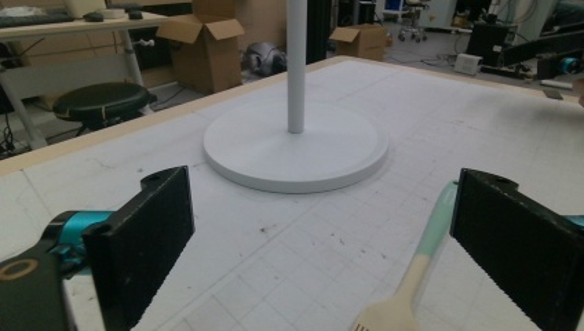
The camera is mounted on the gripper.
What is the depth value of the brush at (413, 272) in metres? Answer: 0.190 metres
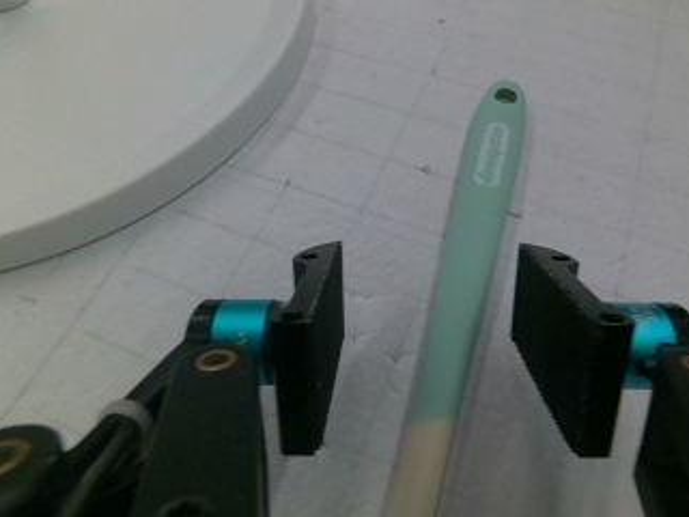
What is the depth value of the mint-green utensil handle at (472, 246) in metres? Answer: 0.116 metres
